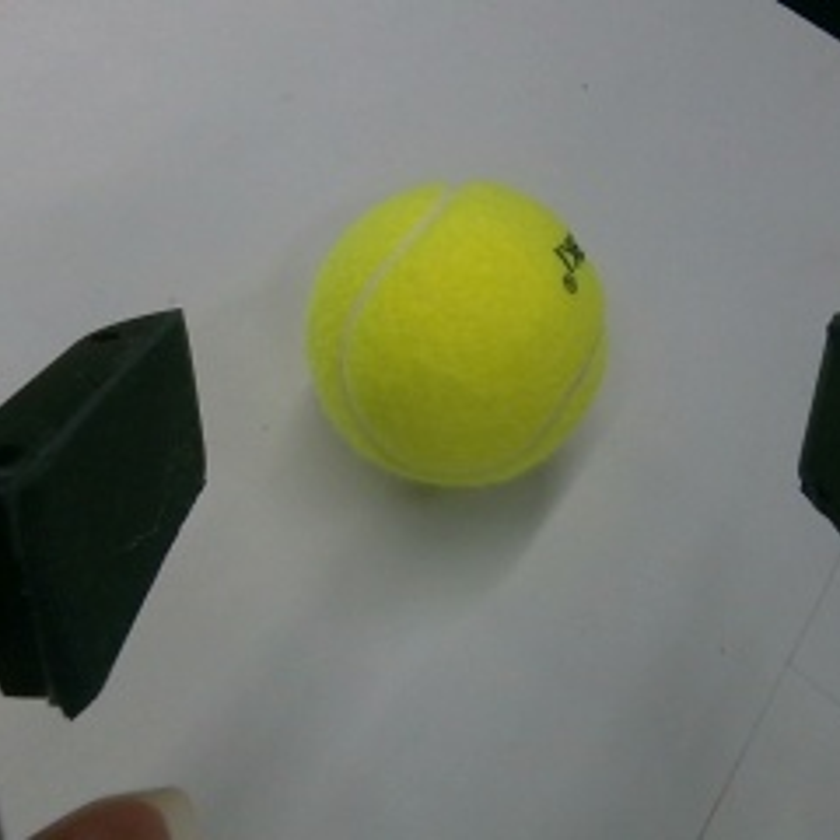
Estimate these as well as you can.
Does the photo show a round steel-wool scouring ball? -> no
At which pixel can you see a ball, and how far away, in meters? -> (460, 334), 0.140 metres
